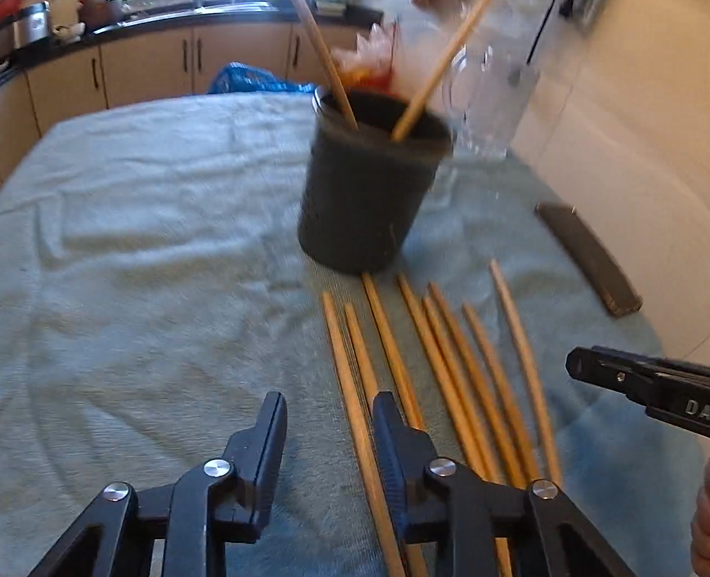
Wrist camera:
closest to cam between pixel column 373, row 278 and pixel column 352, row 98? pixel column 352, row 98
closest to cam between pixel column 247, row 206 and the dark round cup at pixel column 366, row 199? the dark round cup at pixel column 366, row 199
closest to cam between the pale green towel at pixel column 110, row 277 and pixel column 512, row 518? pixel column 512, row 518
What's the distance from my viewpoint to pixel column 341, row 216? ~19.7 centimeters
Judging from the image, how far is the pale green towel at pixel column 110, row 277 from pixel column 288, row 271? ~12.2 centimeters
